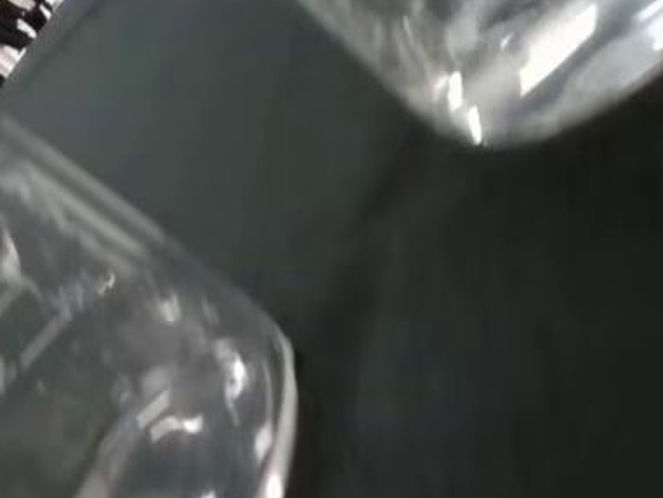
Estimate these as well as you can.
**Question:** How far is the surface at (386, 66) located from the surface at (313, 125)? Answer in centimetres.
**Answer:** approximately 5.8 cm

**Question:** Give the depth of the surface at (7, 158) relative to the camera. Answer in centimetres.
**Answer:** approximately 12.3 cm

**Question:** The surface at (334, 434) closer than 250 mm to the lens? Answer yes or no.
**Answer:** yes

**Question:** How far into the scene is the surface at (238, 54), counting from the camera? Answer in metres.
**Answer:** approximately 0.260 m

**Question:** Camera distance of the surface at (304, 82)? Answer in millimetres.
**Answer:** approximately 208 mm

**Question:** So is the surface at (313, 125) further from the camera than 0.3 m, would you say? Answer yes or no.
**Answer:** no

